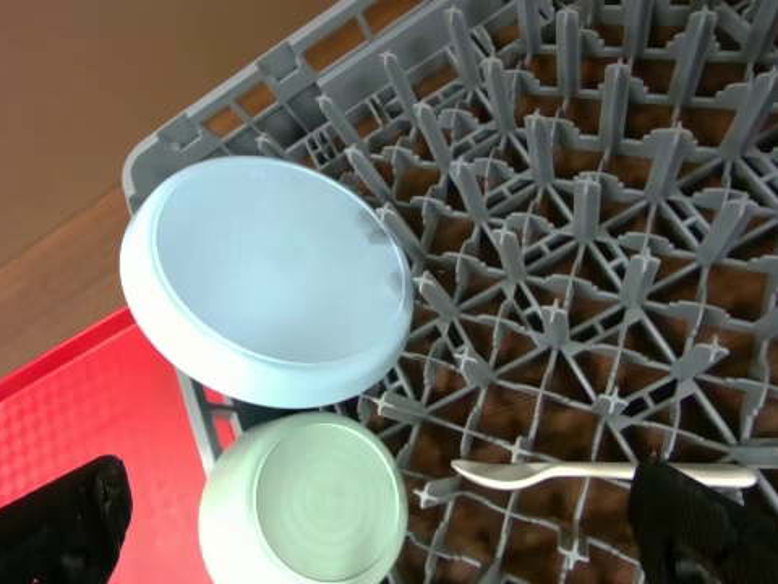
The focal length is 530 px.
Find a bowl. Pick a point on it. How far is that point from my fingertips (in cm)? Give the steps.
Where the fingertips would meet: at (378, 484), depth ≈ 9.5 cm
Bowl: at (303, 498), depth ≈ 27.1 cm
Ahead = object depth - fingertip depth = 27.1 - 9.5 = 17.6 cm
Right of the fingertips ≈ -3.9 cm
Down from the fingertips ≈ 7.2 cm
Total distance = √(ahead² + right² + down²) = √(17.6² + (-3.9)² + 7.2²) = 19.4 cm
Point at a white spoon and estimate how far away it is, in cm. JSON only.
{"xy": [597, 472], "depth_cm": 30.7}
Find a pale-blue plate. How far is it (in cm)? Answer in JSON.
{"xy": [268, 278], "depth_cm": 30.1}
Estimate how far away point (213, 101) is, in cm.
39.5
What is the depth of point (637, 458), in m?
0.315
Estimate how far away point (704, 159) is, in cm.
34.7
